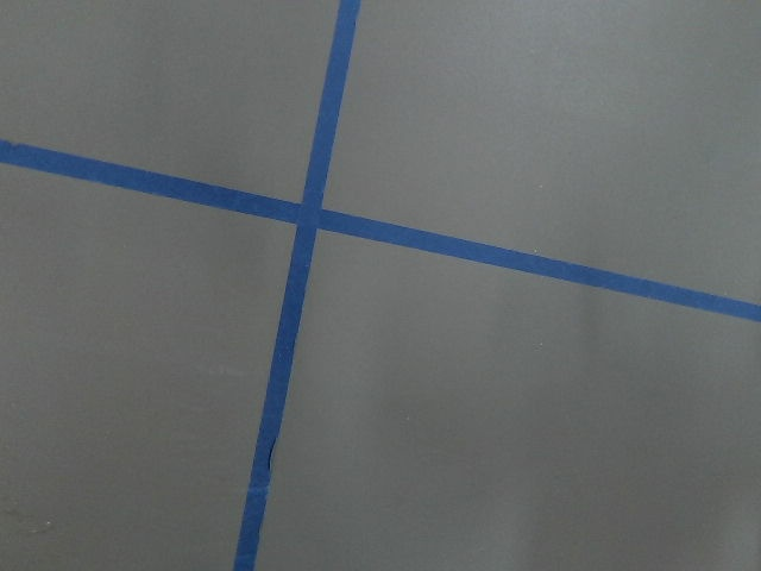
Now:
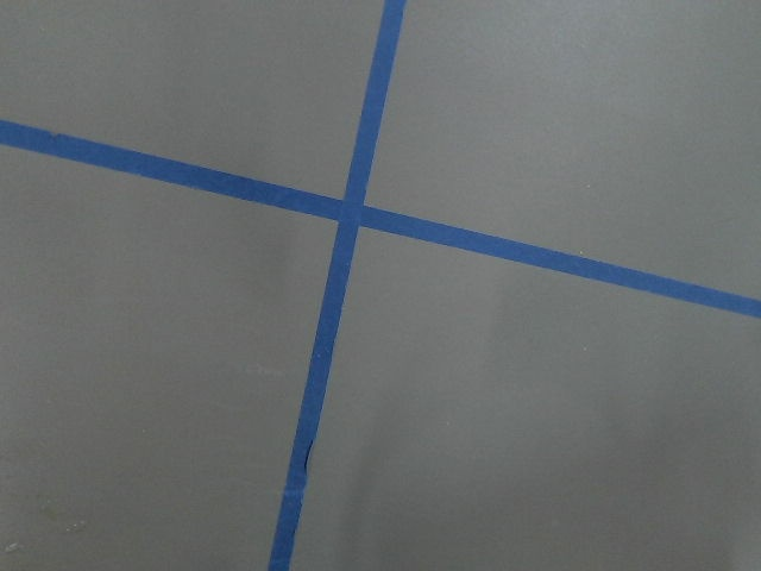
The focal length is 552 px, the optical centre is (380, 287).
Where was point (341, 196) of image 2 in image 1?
[299, 200]
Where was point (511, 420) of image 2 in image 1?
[471, 415]
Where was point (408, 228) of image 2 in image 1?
[365, 230]
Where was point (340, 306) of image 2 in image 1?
[300, 306]
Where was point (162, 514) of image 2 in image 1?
[127, 514]
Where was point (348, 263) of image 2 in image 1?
[308, 265]
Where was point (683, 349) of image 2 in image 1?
[637, 342]
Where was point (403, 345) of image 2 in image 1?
[363, 344]
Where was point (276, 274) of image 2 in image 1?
[236, 276]
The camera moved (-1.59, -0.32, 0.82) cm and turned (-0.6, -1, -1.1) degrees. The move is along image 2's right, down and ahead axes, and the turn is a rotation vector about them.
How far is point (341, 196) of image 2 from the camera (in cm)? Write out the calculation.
Match in image 1: (299, 200)
Lens distortion: small
With the camera's turn undone = (299, 200) rotated by (0.6, 1, 1.1) degrees = (310, 193)
Shift in x = 310 - 341 = -31 px
Pixels from centre = 310 - 380 = -70 px
Depth = (focal length * move right - pixels from centre * move ahead) / shift = (552 * (-1.59) - (-70) * 0.82) / (-31) = (-877.68 - (-57.4)) / (-31) = -820.28 / (-31) = 26.5 cm
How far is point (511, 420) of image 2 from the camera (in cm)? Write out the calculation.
Match in image 1: (471, 415)
Lens distortion: small
With the camera's turn undone = (471, 415) rotated by (0.6, 1, 1.1) degrees = (478, 411)
Shift in x = 478 - 511 = -33 px
Pixels from centre = 478 - 380 = 98 px
Depth = (focal length * move right - pixels from centre * move ahead) / shift = (552 * (-1.59) - 98 * 0.82) / (-33) = (-877.68 - 80.36) / (-33) = -958.04 / (-33) = 29.0 cm
